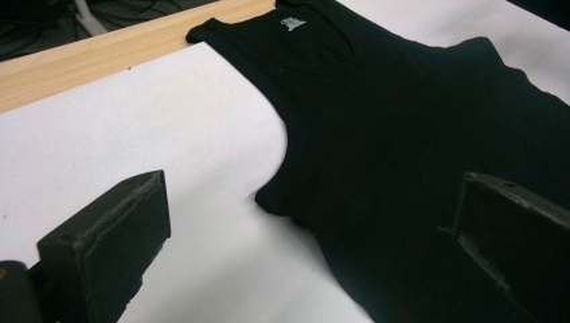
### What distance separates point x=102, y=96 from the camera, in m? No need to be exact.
Its depth is about 0.26m.

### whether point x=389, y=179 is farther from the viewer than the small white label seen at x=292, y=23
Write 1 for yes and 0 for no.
0

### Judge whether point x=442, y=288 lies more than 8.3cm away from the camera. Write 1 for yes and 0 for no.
1

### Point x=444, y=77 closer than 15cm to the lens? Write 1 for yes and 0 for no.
0

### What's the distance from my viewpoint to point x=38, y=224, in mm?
Looks like 192mm.

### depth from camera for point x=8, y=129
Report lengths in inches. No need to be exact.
Depth: 9in.

